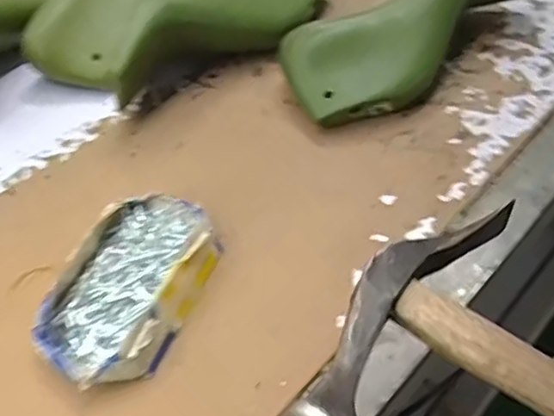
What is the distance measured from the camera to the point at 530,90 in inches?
19.88

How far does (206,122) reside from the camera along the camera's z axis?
538mm

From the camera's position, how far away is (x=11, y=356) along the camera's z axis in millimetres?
430

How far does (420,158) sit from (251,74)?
0.168 metres

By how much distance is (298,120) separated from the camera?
517 mm

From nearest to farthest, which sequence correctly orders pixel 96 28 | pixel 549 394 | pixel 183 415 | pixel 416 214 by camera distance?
pixel 549 394, pixel 183 415, pixel 416 214, pixel 96 28

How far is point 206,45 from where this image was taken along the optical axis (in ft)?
1.833

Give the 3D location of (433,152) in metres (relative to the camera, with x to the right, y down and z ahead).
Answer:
(0.116, -0.041, 0.483)

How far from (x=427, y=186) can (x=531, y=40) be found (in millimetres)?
187

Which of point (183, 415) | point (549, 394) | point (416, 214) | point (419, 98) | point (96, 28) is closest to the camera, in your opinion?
point (549, 394)

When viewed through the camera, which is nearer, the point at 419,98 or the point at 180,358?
the point at 180,358

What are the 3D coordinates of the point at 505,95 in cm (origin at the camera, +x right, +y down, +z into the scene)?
(17.7, -8.7, 50.2)

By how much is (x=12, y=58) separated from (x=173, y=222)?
0.250 m

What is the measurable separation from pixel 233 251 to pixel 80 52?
0.764 ft

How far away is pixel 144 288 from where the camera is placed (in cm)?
43.4

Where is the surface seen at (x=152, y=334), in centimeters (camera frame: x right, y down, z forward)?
(-7.3, 7.5, 39.8)

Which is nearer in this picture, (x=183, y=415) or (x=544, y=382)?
(x=544, y=382)

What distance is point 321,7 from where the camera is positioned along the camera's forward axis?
620mm

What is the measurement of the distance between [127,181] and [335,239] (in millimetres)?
167

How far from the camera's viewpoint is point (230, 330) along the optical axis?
0.419 metres

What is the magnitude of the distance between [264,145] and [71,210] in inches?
5.96

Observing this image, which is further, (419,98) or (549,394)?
(419,98)

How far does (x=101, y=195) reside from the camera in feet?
1.646
